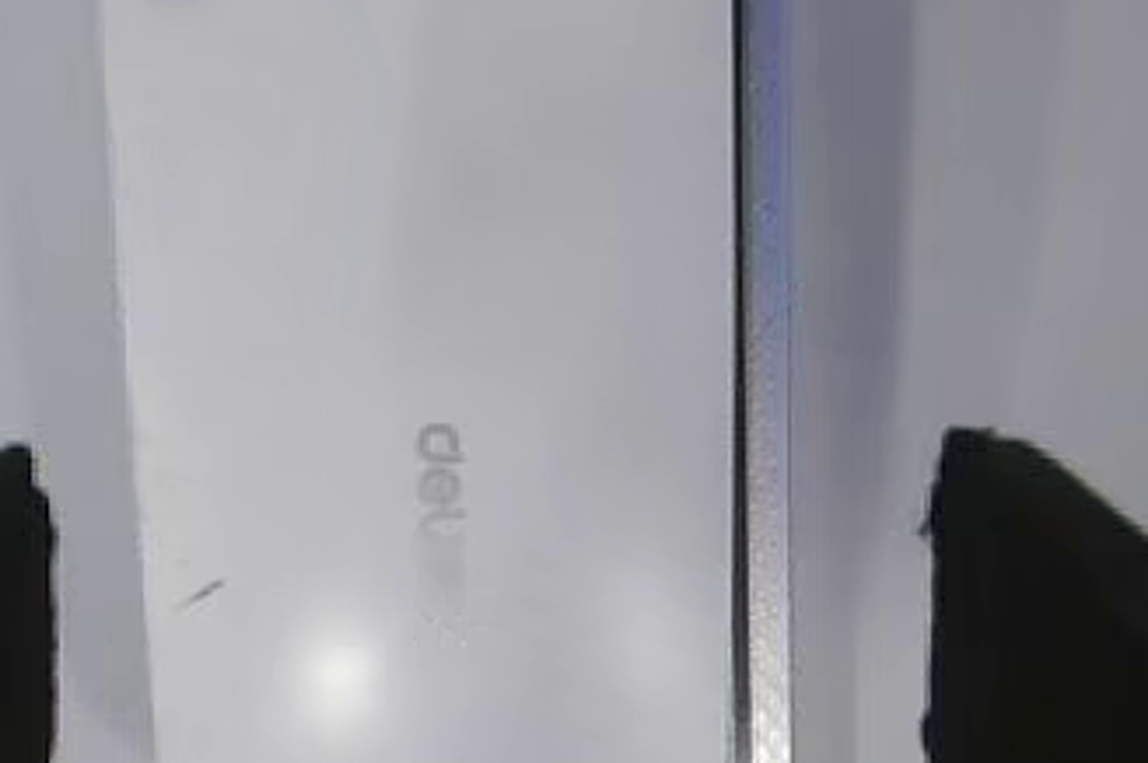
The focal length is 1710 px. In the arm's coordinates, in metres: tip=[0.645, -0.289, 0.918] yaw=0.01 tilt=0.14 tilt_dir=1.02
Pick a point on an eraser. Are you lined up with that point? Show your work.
Eraser: at (421, 425)
Spot straight below the gripper: (438, 288)
Error right in the image ≈ -0.002 m
Error up in the image ≈ -0.015 m
Image right, in the arm's axes = (cos(yaw), sin(yaw)) = (cos(0.01), sin(0.01)) = (1.000, 0.010)
Image up, in the arm's axes = (-sin(yaw), cos(yaw)) = (-0.010, 1.000)
Move = error right × image right + error up × image up = -0.002 × (1.000, 0.010) + (-0.015) × (-0.010, 1.000) = (-0.002, -0.015) m
New position = tip + move = (0.645, -0.289) + (-0.002, -0.015) = (0.643, -0.304) m
Length of the move = √((-0.002)² + (-0.015)²) = 0.015 m
Lined up (within 0.02 m)? 0.015 < 0.02, so yes
